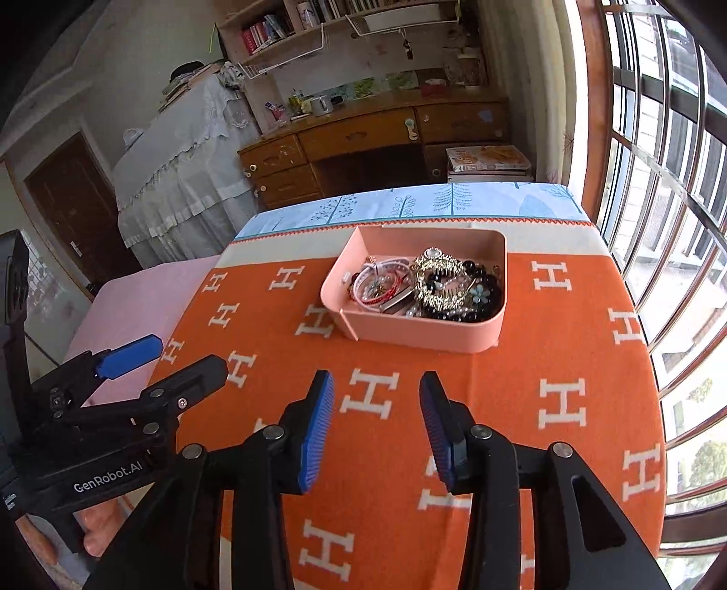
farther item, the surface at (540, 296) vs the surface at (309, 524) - The surface at (540, 296).
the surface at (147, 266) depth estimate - 174.7 cm.
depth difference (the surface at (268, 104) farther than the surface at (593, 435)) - 96.1 cm.
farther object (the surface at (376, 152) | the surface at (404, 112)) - The surface at (376, 152).
